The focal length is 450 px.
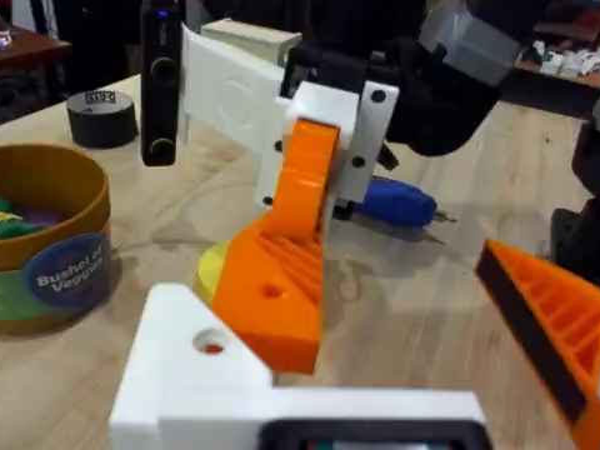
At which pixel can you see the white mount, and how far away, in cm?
[200,363], 12.3 cm

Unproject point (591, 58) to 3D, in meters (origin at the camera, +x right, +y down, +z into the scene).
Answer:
(1.053, -0.604, 1.730)

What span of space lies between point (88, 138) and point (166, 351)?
1.716 ft

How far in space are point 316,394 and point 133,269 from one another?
1.107ft

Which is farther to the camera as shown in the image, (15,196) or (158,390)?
(15,196)

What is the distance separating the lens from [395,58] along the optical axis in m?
0.330

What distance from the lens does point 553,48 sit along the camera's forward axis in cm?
181.8

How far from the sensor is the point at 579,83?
1.780m

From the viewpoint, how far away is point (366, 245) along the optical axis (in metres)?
0.474

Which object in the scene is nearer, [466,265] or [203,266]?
[203,266]

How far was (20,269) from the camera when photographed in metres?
0.283

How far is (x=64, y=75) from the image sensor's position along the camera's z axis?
2.526 meters

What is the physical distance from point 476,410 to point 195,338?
76 mm

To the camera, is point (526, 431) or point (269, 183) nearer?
point (269, 183)

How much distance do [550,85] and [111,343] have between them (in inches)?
78.08

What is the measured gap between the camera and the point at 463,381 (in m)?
0.350

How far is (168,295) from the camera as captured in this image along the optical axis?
5.70 inches

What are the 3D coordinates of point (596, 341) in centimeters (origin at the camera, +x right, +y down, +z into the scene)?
(9.7, 3.8, 15.5)
